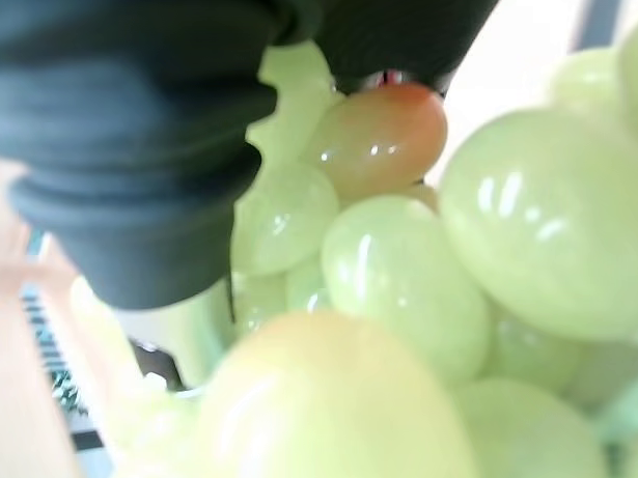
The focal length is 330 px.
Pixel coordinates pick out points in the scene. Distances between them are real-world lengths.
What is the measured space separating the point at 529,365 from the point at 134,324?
94 mm

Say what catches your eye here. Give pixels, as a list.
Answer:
- green grapes [390, 271]

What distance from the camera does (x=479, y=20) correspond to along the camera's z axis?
0.245 feet

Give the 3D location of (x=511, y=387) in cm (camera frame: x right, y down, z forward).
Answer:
(4.2, 3.2, 7.3)

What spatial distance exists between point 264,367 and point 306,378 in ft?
0.033

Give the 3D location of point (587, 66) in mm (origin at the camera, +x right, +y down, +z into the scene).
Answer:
(66, -42, 87)

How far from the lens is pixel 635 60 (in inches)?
2.95

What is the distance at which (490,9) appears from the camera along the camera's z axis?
7.4 cm

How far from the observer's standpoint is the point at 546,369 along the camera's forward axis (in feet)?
0.253

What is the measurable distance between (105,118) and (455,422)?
0.081 metres

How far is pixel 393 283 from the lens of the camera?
0.254ft

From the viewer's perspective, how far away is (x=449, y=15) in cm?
7.3

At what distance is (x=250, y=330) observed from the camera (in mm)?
92

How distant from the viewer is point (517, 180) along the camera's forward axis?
73mm

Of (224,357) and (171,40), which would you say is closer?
(171,40)

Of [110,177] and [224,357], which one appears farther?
[224,357]

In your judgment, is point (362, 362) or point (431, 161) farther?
point (431, 161)

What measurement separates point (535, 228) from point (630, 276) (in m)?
0.018
